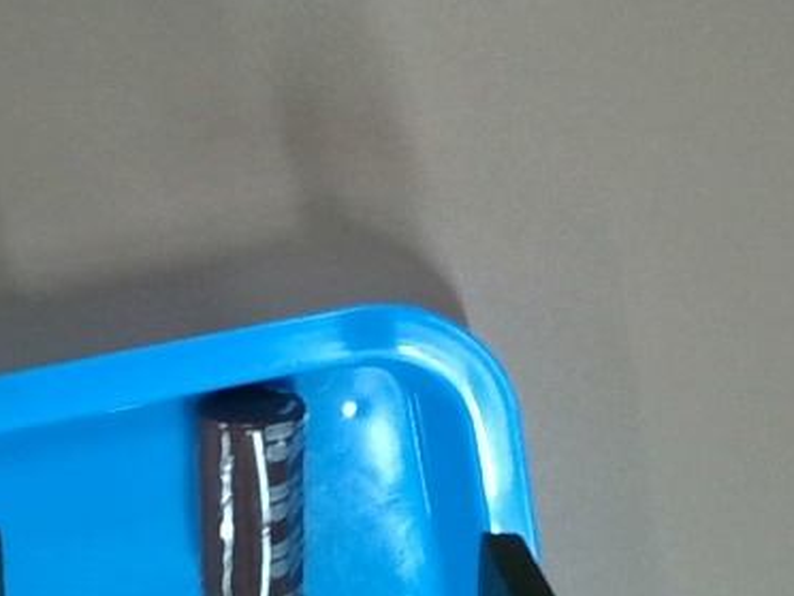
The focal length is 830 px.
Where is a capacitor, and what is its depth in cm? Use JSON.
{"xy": [250, 520], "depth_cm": 21.0}
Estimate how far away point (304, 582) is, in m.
0.227
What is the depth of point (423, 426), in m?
0.231
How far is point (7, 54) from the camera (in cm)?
21.3
